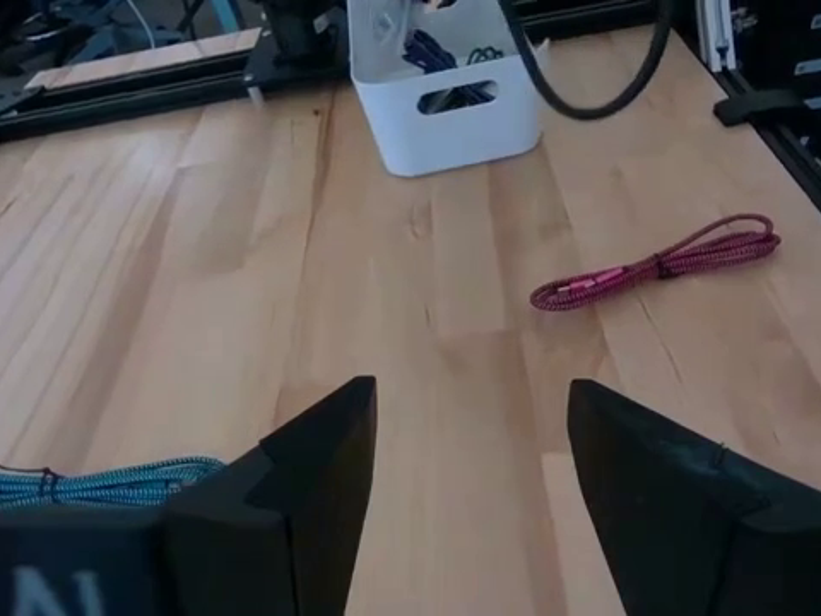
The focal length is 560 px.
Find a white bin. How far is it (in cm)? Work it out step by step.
Position in the image: (479, 134)
Edges: (358, 93), (519, 60)
Apparent size = √((519 - 358)² + (93 - 60)²) = 164 px
Actual size ≈ 11.3 cm
Distance from the camera = focal length · actual size / apparent size = 560 · 11.3 / 164 = 38.6 cm
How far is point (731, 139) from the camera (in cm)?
40.0
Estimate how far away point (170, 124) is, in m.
0.568
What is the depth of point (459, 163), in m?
0.429
